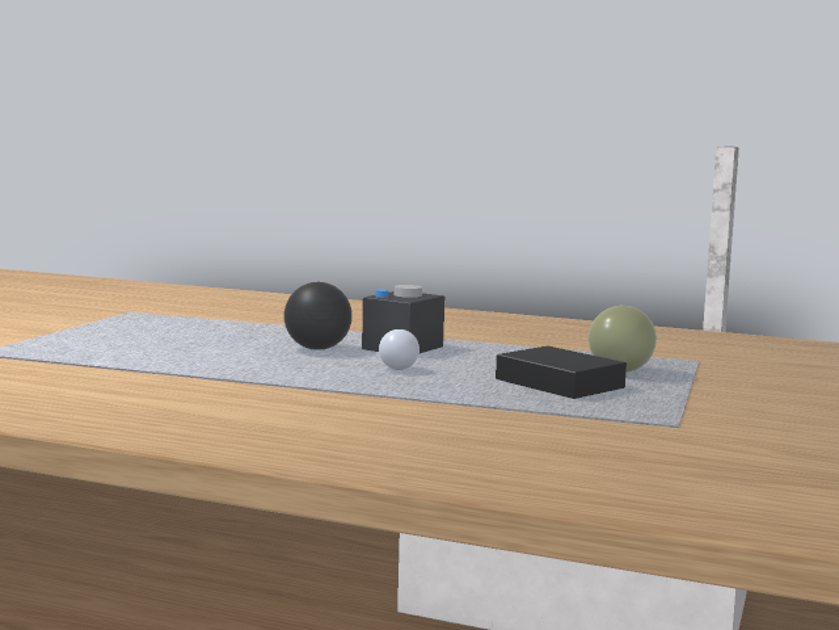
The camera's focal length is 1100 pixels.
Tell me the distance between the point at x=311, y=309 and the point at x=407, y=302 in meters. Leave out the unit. 0.10
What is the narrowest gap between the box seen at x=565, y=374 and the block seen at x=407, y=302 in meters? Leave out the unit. 0.13
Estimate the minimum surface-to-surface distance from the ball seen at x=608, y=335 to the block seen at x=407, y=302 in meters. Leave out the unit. 0.17
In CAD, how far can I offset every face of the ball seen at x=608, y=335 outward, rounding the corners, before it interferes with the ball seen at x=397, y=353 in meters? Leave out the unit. 0.17
